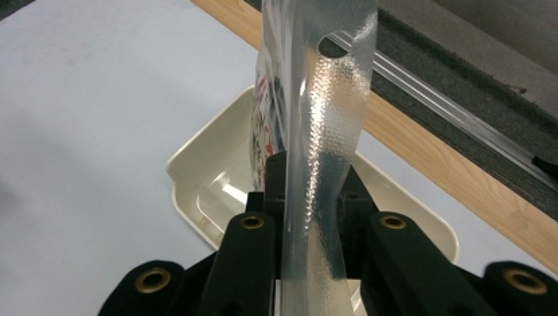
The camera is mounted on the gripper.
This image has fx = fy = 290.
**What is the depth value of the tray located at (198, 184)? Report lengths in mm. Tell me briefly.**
About 316 millimetres from the camera.

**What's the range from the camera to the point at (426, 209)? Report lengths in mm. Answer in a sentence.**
The camera is 247 millimetres from the point at (426, 209).

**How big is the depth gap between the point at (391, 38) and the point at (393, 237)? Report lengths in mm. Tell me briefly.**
About 1140 millimetres.

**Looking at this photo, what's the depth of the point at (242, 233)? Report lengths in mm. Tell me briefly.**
About 69 millimetres from the camera.

